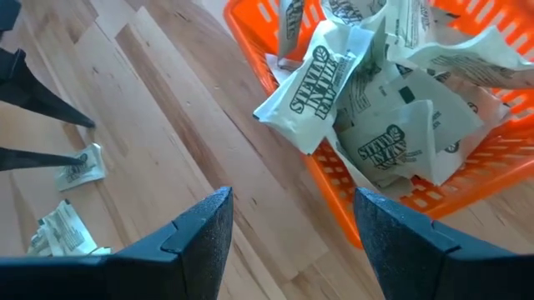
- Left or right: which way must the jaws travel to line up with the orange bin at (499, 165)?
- right
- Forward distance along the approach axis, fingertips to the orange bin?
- 0.7 centimeters
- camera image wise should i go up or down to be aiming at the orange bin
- up
